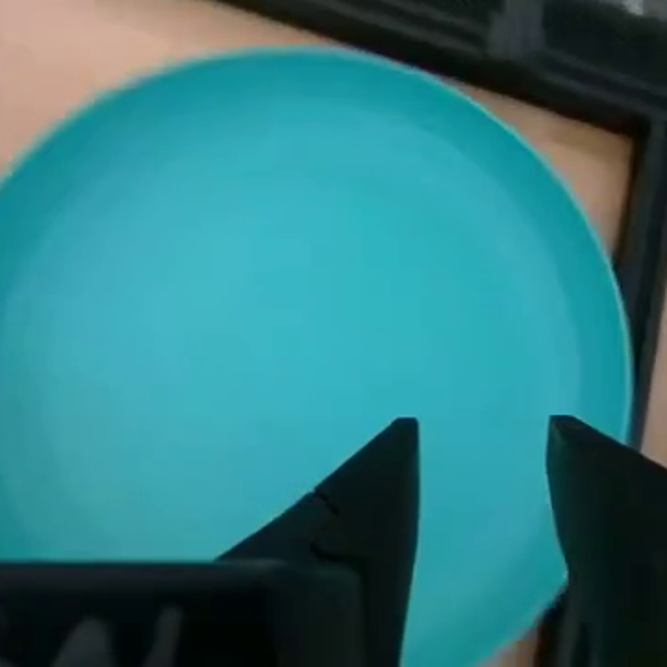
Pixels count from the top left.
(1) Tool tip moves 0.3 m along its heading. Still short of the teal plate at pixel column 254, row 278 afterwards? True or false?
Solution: false
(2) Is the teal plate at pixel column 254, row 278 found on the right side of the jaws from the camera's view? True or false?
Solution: false
